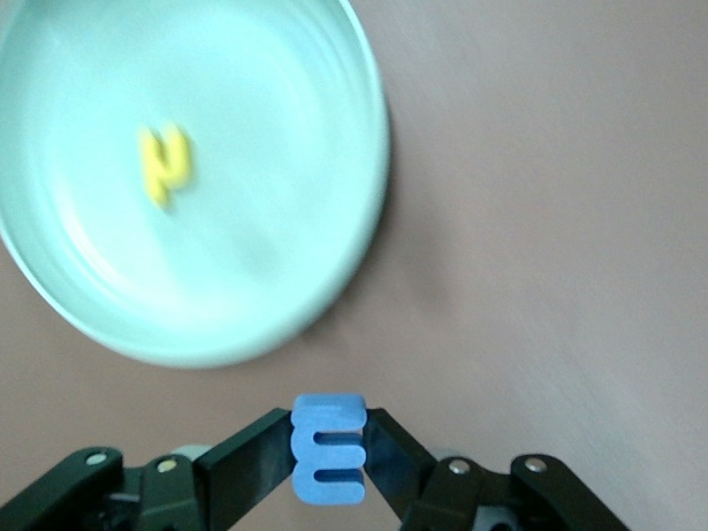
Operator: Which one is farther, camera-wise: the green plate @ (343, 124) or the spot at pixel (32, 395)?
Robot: the spot at pixel (32, 395)
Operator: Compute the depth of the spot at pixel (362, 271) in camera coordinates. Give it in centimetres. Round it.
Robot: 21 cm
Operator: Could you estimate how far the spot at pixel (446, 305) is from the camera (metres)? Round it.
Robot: 0.21 m
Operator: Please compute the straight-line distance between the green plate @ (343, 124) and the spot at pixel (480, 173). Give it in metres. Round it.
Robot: 0.06 m
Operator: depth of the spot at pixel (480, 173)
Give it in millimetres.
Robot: 199 mm
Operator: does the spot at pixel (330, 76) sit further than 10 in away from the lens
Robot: no
